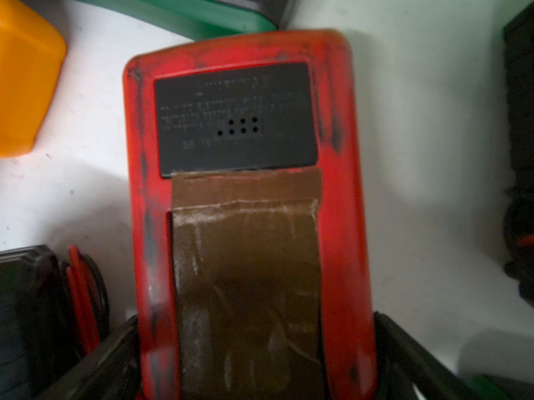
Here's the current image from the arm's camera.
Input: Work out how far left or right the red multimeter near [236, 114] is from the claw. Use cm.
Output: 0.7 centimetres left
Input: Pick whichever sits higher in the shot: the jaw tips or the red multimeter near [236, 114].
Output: The red multimeter near [236, 114]
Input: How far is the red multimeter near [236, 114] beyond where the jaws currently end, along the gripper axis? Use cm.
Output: Roughly 1.5 centimetres
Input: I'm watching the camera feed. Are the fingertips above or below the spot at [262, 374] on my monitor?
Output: Above
